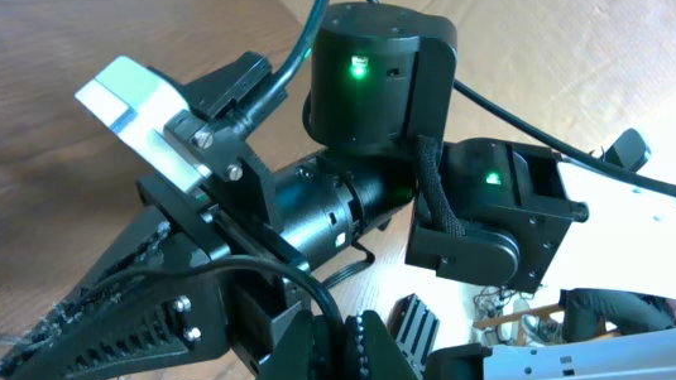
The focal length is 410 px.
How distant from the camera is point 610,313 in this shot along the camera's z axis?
1.588 meters

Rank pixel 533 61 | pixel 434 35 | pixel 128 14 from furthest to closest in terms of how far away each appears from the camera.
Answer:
pixel 533 61, pixel 128 14, pixel 434 35

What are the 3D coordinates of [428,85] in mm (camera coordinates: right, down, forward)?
(41, -48, 186)

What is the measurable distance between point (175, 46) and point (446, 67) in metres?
0.508

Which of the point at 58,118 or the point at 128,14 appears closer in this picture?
the point at 58,118

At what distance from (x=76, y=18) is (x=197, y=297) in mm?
481

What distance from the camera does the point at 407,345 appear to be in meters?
0.541

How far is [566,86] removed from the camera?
2.472 feet

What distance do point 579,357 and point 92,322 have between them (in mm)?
327

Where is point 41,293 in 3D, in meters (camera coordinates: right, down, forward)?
(-0.234, 0.082, 0.321)

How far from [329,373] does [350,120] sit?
0.436 feet

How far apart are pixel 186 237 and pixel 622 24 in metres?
0.807

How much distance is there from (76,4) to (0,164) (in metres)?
0.256

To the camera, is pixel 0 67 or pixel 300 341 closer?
pixel 300 341

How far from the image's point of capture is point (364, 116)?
192 millimetres

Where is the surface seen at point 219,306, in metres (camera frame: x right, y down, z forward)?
(-0.050, 0.049, 0.174)

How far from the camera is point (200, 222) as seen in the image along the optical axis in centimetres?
17.3

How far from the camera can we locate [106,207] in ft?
1.287

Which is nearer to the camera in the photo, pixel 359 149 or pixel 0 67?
pixel 359 149

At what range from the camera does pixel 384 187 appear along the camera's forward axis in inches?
8.79

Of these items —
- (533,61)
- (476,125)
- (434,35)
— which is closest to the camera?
(434,35)

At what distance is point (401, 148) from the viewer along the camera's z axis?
0.210 meters

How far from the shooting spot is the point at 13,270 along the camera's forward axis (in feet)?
1.040
